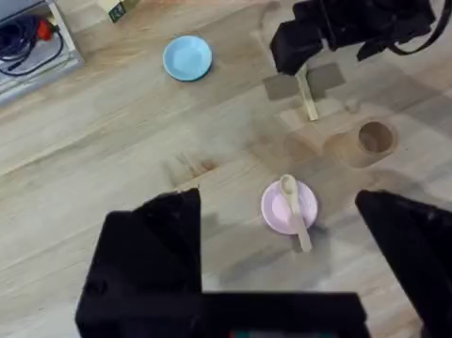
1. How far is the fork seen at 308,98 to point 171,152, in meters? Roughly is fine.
0.23 m
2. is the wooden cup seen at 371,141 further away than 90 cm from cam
nope
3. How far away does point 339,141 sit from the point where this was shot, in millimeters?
526 mm
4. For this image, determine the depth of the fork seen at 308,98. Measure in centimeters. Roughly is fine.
54 cm
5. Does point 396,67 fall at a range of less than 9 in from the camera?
nope
